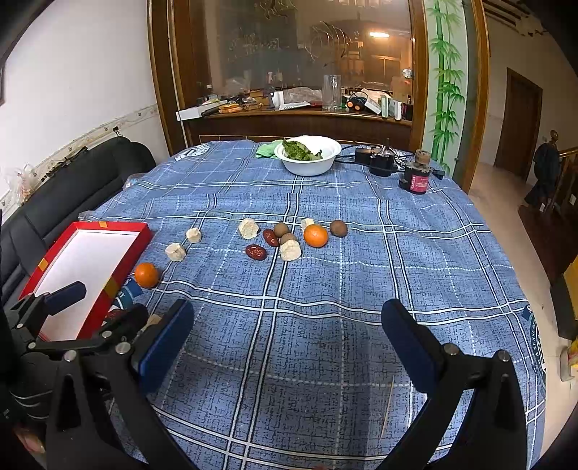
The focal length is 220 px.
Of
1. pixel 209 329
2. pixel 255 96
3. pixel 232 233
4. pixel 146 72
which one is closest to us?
pixel 209 329

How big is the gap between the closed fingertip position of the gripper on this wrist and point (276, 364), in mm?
93

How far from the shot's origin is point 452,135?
0.66m

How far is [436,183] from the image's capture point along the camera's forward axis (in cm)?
41.1

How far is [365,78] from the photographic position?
0.75m

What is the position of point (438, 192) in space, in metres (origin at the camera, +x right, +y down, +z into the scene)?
(0.317, -0.095, 0.381)

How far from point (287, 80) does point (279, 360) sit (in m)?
1.15

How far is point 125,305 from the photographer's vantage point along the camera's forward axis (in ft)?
0.74

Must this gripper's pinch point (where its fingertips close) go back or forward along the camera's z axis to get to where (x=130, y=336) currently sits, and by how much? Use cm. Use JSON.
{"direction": "back", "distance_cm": 2.4}

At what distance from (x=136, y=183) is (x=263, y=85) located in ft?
2.79

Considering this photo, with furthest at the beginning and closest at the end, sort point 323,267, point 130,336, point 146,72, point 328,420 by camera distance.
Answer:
point 146,72 → point 323,267 → point 328,420 → point 130,336

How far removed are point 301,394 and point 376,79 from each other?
1.07 m

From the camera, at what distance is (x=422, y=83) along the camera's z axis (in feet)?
1.67

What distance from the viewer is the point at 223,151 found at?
0.63 meters

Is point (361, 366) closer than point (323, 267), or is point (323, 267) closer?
point (361, 366)

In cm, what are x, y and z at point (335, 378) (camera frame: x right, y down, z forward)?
(4.3, 12.2, 16.3)

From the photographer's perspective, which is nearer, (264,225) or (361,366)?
(361,366)

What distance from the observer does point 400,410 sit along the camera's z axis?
0.13 meters

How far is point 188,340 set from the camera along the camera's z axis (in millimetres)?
195

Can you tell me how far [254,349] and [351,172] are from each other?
1.365 ft

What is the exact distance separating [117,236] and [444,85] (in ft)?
3.73

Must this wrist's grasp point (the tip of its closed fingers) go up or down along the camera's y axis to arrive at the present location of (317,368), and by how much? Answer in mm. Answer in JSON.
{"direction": "down", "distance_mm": 79}

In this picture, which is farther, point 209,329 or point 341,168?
point 341,168

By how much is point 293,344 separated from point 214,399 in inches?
3.62

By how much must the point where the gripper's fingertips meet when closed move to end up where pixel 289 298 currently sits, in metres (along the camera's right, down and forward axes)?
(0.002, 0.029, 0.105)

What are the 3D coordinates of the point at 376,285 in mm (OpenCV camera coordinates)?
(105, 54, 241)

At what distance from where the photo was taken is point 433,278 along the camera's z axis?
23.6cm
